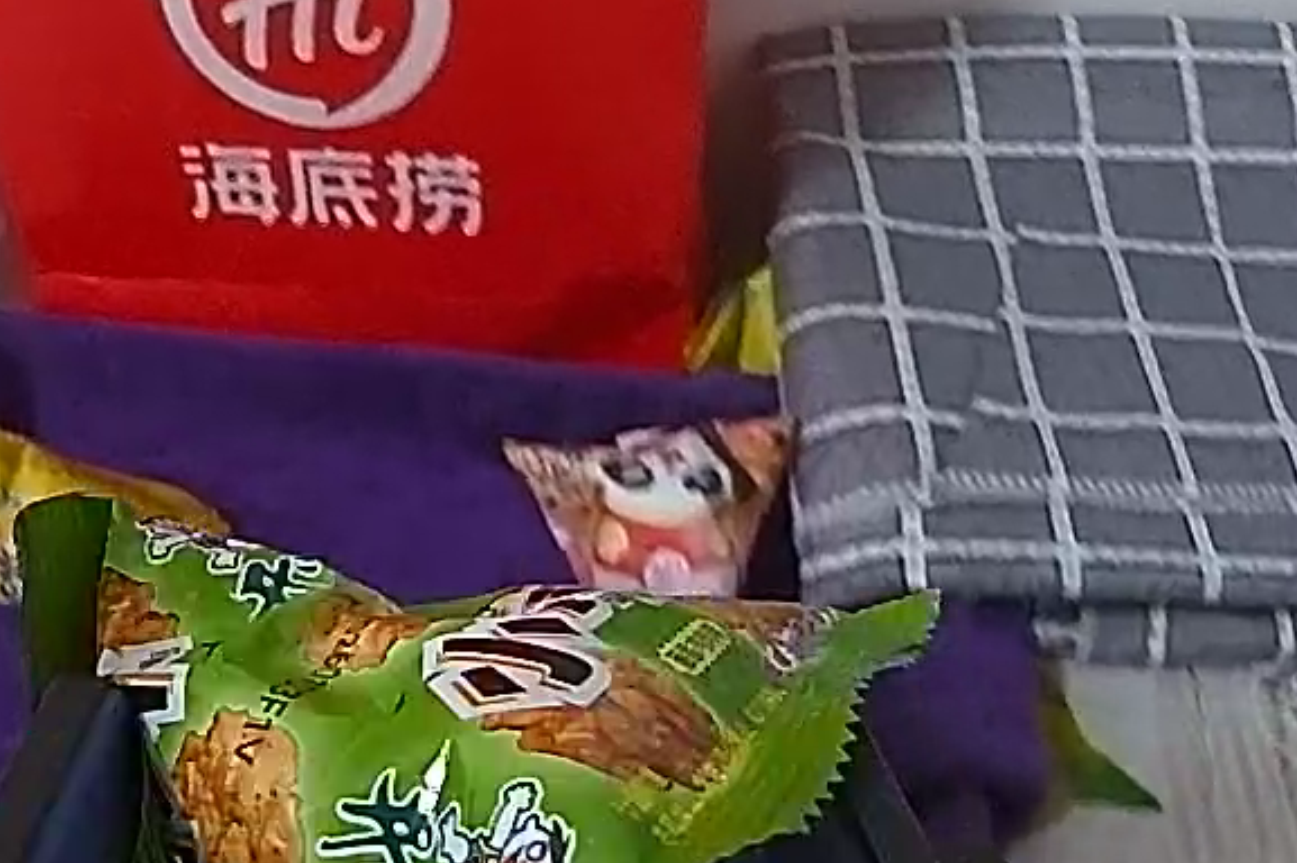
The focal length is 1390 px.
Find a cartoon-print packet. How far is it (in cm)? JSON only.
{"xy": [659, 511], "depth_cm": 34.3}
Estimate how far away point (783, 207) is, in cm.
43.1
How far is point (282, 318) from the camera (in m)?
0.451
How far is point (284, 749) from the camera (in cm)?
9.9
